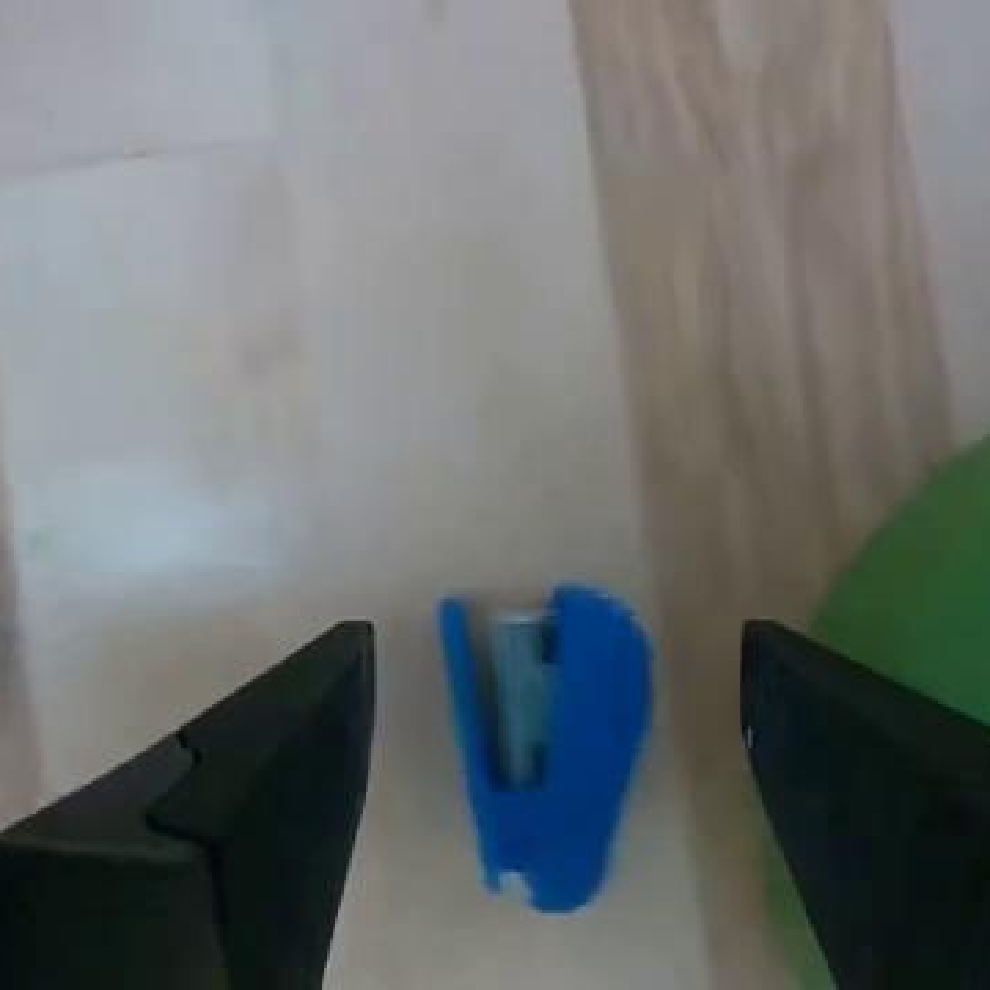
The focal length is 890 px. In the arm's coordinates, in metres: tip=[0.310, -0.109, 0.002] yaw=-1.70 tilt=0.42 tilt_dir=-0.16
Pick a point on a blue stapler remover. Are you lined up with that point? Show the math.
Blue stapler remover: at (551, 699)
Going straight down, the gripper lands at: (563, 658)
Offset right in the image ≈ -0.001 m
Offset up in the image ≈ -0.005 m
Image right, in the arm's axes = (cos(yaw), sin(yaw)) = (cos(-1.70), sin(-1.70)) = (-0.129, -0.992)
Image up, in the arm's axes = (-sin(yaw), cos(yaw)) = (0.992, -0.129)
Move = offset right × image right + offset up × image up = -0.001 × (-0.129, -0.992) + (-0.005) × (0.992, -0.129) = (-0.005, 0.002) m
Target = tip + move = (0.310, -0.109) + (-0.005, 0.002) = (0.305, -0.107) m
Length of the move = √((-0.005)² + 0.002²) = 0.005 m
Lined up (within 0.02 m)? 0.005 < 0.02, so yes
